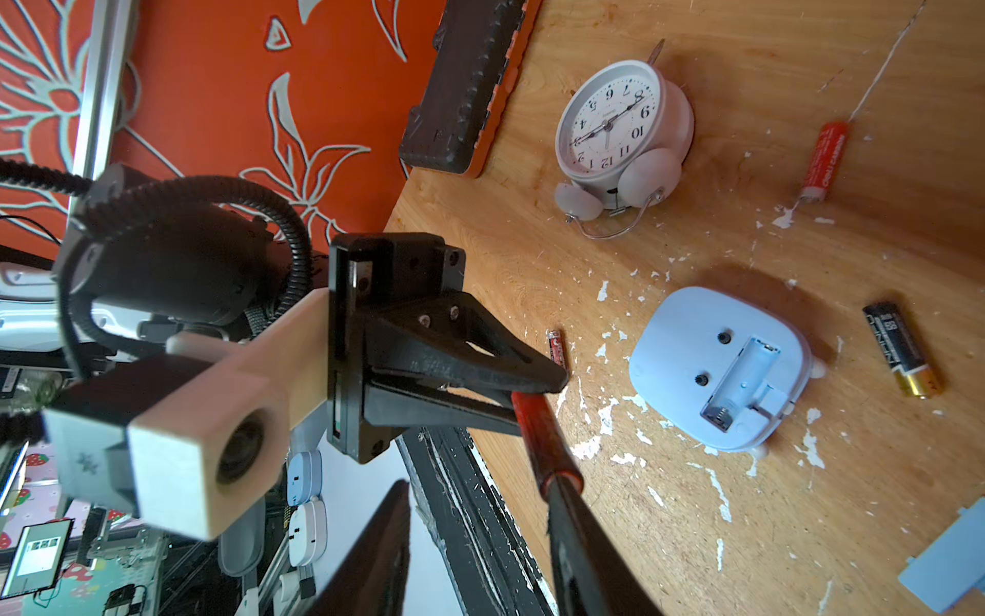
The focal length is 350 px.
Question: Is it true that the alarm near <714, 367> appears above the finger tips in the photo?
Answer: Yes

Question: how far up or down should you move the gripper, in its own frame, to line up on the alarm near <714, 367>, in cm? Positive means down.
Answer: 5.0

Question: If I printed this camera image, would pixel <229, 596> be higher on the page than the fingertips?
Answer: No

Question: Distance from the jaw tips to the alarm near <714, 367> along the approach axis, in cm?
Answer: 12.3

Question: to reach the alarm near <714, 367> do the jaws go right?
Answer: Yes

